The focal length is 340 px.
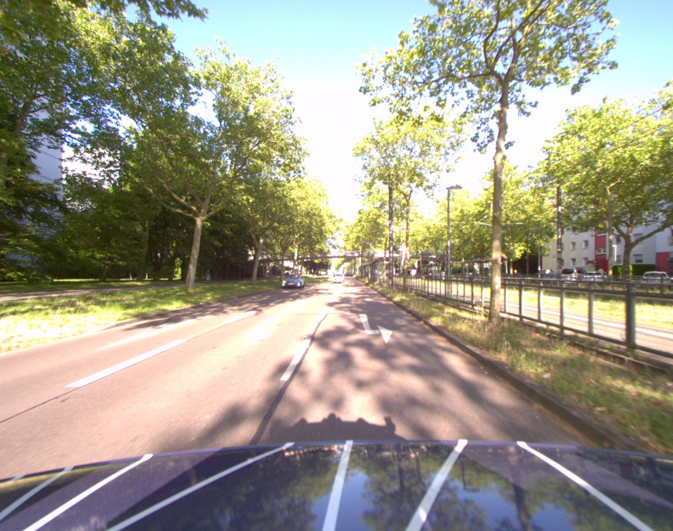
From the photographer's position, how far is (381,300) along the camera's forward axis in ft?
58.7

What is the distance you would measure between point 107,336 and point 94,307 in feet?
14.2

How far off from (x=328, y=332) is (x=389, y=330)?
1689mm

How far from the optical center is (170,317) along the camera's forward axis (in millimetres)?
13213

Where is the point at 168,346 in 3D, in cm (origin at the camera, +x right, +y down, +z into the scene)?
(-402, 196, 821)

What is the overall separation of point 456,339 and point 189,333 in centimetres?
732

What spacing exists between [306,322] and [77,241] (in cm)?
2060

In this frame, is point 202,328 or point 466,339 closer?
point 466,339

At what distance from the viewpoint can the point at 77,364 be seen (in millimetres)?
6637

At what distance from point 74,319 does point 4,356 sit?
3264 millimetres

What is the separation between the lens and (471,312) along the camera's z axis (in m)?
9.72

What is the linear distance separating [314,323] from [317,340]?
8.13 feet

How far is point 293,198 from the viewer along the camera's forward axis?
28.1 meters

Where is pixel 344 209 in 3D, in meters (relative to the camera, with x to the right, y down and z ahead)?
(1.08, -7.08, 42.52)

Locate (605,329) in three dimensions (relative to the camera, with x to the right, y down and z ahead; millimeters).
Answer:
(5474, 1313, 6558)

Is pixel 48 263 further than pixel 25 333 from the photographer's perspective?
Yes

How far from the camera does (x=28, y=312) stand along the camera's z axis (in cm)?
1056

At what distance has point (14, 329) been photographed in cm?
908

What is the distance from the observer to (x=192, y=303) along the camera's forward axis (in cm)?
1624

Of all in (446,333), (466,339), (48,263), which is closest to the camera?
(466,339)

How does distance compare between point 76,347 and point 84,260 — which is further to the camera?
point 84,260

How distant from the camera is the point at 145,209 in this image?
26.9 meters

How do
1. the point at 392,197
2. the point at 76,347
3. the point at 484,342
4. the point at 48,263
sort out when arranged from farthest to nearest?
1. the point at 392,197
2. the point at 48,263
3. the point at 76,347
4. the point at 484,342
